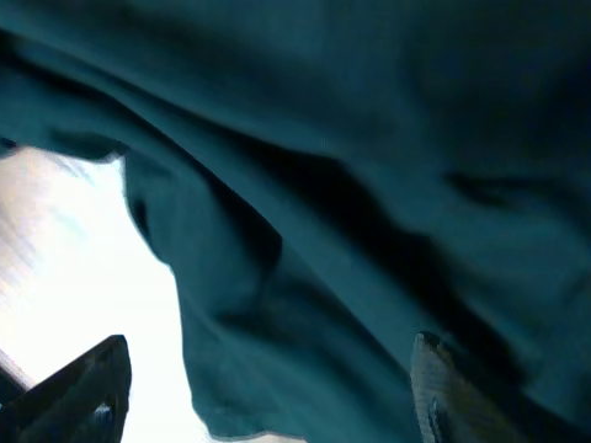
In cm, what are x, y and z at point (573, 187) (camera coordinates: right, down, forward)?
(11.0, -1.3, 16.5)

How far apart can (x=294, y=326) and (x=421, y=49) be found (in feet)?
0.49

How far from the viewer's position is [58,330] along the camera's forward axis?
286 mm

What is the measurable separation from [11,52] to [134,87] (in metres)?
0.07

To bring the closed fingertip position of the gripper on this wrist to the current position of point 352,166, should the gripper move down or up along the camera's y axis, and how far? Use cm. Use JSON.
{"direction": "up", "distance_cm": 5.9}

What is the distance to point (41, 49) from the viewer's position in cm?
17.9

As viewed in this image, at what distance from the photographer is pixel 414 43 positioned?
15.3 centimetres

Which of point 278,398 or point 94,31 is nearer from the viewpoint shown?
point 94,31

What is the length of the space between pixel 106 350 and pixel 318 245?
11.6 centimetres

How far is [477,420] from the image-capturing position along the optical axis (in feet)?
0.21

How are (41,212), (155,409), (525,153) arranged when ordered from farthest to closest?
1. (155,409)
2. (41,212)
3. (525,153)

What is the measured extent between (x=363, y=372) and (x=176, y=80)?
0.590ft

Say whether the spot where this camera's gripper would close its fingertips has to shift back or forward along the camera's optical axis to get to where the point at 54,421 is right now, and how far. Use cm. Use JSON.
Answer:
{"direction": "back", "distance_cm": 3.2}

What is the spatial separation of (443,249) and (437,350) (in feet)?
0.39

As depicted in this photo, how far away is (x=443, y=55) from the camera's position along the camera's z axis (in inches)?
6.03

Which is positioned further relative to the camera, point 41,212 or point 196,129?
point 41,212

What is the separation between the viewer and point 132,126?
177 millimetres

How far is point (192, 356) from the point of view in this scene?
0.26m

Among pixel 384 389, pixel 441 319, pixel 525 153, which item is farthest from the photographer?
pixel 384 389

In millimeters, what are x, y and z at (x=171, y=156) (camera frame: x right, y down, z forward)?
(-57, -30, 180)

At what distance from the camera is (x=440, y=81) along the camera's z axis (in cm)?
15.6

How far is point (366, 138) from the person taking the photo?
17.1 cm

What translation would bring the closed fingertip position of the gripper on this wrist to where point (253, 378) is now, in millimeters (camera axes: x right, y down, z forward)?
(-20, 63, 152)

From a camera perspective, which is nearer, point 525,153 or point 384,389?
point 525,153

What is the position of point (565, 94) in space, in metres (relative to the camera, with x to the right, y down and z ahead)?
(0.099, -0.047, 0.153)

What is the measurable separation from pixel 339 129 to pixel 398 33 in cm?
4.2

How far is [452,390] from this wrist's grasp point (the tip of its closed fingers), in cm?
4.1
